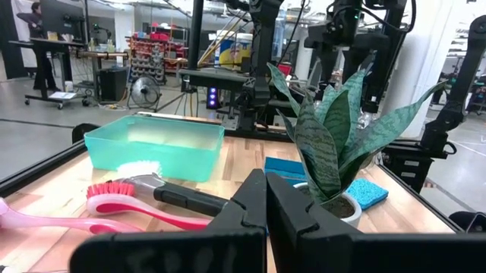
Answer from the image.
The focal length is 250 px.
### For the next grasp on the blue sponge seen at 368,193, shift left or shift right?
Right, judging by the image.

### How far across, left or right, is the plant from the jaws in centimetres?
It's 10.4 centimetres to the right.

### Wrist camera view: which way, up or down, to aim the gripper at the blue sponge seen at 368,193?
Looks like down.

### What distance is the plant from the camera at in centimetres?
Approximately 30.2 centimetres.

